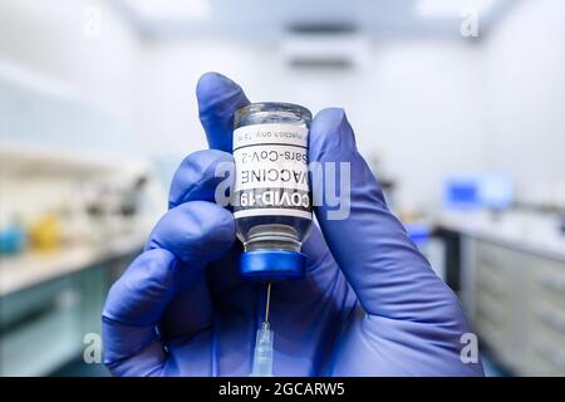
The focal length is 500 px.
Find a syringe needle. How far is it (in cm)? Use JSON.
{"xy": [264, 344], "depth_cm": 16.0}
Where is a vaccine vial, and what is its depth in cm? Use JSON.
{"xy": [271, 189], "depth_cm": 14.3}
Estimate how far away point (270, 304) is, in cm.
17.6
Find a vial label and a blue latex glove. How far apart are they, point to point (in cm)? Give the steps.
Vial label: pixel (271, 171), depth ≈ 14.3 cm
Blue latex glove: pixel (310, 312), depth ≈ 17.8 cm
Offset in the image plane ≈ 5.0 cm
Depth offset = 17.8 - 14.3 = 3.5 cm
Distance = sqrt(offset in the image plane^2 + depth offset^2) = sqrt(5.0^2 + 3.5^2) = 6.1 cm
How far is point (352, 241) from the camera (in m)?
0.16
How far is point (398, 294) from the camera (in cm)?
16.6
